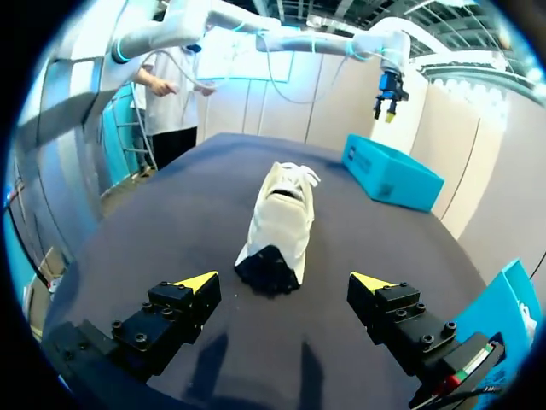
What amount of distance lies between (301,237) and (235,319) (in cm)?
12.0

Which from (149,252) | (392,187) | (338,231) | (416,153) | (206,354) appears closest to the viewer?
(206,354)

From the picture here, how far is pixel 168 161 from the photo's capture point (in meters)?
0.85

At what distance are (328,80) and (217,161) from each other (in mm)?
1663

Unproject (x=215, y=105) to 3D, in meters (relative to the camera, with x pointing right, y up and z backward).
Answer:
(-0.765, 1.152, -1.632)

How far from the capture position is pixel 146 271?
0.19 metres

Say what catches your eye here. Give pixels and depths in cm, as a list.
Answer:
- sneaker (278, 226): 17.2 cm

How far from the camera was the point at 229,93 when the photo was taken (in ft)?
5.14

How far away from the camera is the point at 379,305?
0.203ft

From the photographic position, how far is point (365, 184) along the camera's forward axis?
0.54 m

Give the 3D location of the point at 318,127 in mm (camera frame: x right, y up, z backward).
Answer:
(370, 905, -1806)

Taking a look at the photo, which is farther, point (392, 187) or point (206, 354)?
point (392, 187)

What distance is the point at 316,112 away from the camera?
1.73 m

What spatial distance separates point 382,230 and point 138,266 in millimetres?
477

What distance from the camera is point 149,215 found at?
276 mm

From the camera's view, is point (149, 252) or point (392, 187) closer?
point (149, 252)

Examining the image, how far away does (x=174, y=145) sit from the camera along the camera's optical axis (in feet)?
2.73

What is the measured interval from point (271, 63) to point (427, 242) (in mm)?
1843
